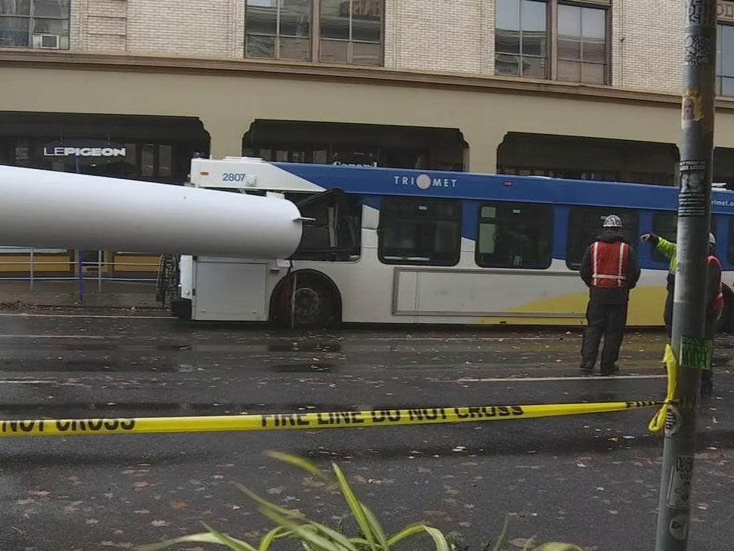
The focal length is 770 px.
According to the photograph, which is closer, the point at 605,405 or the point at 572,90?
the point at 605,405

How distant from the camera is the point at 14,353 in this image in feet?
32.3

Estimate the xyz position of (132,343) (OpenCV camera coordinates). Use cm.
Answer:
(-334, 98, 1101)

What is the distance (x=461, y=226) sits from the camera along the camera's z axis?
13.7m

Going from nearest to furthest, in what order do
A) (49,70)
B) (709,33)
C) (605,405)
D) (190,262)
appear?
1. (709,33)
2. (605,405)
3. (190,262)
4. (49,70)

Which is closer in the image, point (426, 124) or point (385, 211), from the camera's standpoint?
point (385, 211)

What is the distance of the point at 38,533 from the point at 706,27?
12.7ft

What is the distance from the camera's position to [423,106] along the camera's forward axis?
19759 mm

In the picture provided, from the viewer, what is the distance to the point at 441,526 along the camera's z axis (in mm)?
4268

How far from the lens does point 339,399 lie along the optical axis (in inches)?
293

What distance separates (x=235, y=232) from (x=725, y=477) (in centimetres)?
772

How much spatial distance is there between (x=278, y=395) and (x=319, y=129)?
14483 millimetres

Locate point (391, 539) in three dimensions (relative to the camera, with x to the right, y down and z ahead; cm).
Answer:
(8, 92, 268)

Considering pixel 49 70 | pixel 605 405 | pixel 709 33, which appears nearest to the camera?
pixel 709 33

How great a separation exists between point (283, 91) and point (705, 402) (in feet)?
45.4

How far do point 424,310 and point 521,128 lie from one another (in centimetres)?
867

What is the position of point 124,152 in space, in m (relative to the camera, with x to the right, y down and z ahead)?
(-6.41, -3.24, 20.37)

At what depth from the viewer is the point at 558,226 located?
1405cm

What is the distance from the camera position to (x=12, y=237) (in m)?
8.98

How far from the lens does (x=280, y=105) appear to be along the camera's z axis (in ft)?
62.4

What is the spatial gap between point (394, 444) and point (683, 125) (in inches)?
148

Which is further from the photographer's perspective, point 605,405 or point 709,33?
point 605,405

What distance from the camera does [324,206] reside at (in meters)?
13.0
